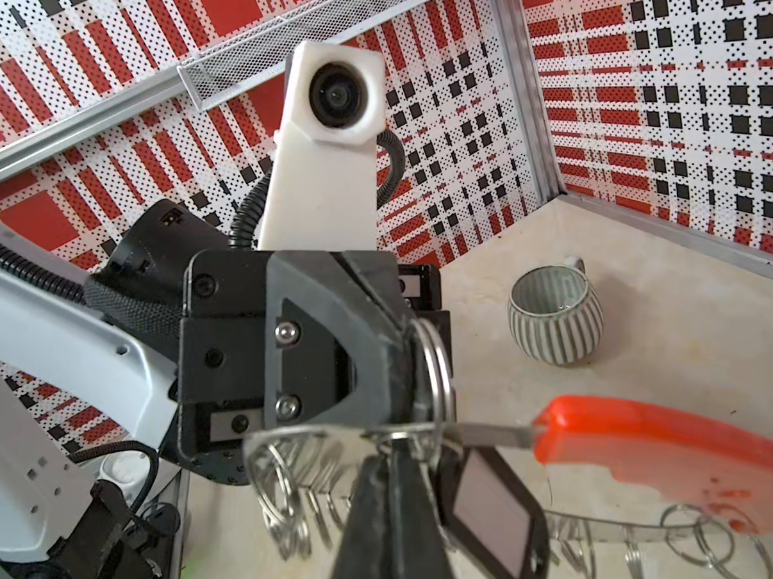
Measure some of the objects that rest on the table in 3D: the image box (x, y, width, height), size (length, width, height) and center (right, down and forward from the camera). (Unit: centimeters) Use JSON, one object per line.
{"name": "striped ceramic mug", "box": [508, 257, 95, 108], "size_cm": [9.3, 8.8, 7.7], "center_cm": [19.3, 3.0, 49.9]}

